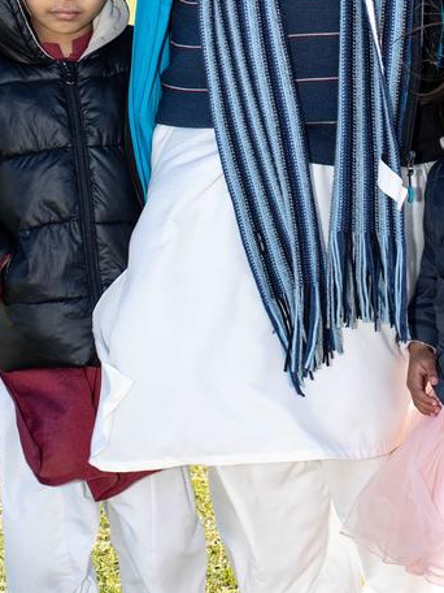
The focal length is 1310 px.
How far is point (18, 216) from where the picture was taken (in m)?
2.61

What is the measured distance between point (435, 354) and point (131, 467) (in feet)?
2.07

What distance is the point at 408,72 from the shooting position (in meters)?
2.55

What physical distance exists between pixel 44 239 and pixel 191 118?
1.24 ft

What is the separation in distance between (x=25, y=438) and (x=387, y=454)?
72 centimetres

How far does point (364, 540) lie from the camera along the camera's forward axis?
265cm

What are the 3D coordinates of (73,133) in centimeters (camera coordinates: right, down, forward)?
(-29, -32, 260)

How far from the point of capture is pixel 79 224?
2634 millimetres

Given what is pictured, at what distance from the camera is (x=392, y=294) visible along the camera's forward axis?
8.51 ft

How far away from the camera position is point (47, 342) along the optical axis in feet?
8.64

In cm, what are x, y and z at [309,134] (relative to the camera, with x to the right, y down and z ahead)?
(18, -32, 262)

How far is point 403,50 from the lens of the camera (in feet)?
8.30

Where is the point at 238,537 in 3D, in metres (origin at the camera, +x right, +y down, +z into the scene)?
(0.04, 0.50, 2.85)

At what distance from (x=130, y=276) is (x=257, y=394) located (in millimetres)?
337

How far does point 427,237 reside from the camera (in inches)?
103

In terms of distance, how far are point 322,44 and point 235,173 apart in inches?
12.5

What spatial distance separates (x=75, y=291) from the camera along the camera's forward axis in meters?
2.63

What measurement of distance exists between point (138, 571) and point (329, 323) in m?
0.67
